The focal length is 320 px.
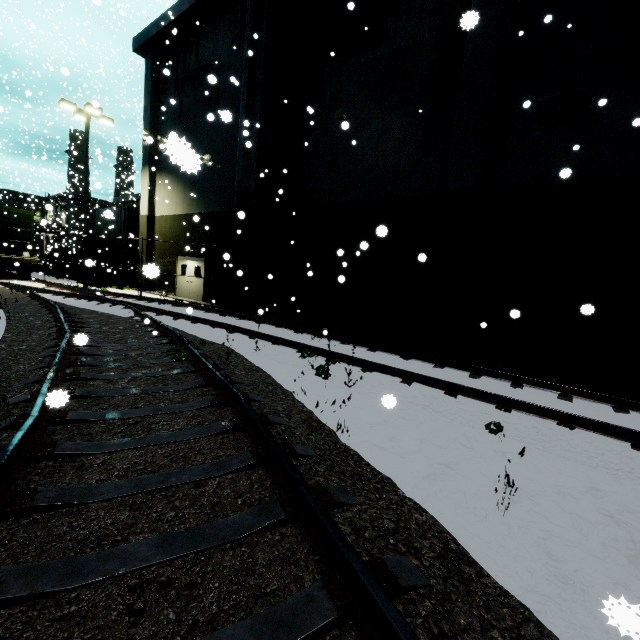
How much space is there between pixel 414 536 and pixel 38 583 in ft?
7.94

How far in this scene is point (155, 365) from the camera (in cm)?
589

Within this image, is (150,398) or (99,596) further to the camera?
(150,398)

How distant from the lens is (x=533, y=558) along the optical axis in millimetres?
2467

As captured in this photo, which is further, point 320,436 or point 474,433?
point 474,433

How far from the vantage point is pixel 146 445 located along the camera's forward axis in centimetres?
327

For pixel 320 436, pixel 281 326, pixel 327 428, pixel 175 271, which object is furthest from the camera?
pixel 175 271

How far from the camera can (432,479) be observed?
3.37 m

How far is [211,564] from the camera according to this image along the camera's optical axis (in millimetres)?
2043

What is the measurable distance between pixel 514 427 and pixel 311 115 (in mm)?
13429

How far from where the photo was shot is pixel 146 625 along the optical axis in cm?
166

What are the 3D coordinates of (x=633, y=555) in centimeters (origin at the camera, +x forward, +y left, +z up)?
(261, -256, -192)

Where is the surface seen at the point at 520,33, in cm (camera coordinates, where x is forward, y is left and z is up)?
(718, -450, 642)

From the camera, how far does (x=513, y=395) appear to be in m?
6.31

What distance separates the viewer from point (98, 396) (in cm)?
428

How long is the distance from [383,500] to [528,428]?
3184 mm

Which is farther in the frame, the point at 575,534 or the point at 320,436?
the point at 320,436

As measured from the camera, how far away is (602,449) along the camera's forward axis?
4.30m

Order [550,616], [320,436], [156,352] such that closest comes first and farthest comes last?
[550,616], [320,436], [156,352]

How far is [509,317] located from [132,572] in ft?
32.4

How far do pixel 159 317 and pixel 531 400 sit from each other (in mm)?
10453

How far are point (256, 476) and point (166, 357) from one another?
14.3ft

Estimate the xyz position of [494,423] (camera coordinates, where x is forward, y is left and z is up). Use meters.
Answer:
(4.66, -2.54, -1.51)
